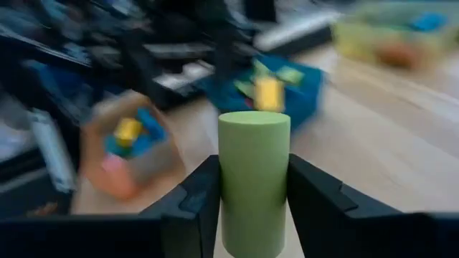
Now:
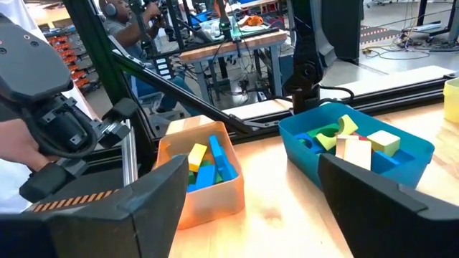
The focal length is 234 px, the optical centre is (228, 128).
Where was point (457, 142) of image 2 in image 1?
[348, 65]
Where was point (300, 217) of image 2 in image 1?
hidden
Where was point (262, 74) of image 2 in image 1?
hidden
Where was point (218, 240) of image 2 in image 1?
hidden
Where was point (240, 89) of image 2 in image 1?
hidden
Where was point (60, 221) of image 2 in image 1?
on the gripper
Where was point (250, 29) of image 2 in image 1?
out of view
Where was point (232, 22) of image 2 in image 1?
out of view
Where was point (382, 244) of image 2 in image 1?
on the gripper
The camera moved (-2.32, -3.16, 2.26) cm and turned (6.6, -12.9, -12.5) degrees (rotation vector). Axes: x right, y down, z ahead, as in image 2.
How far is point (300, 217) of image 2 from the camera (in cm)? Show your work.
Match in image 1: hidden, so can't triangulate
Depth by eye ≈ 31.2 cm
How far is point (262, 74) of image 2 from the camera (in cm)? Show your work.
Match in image 1: hidden, so can't triangulate
Depth by eye ≈ 278.3 cm
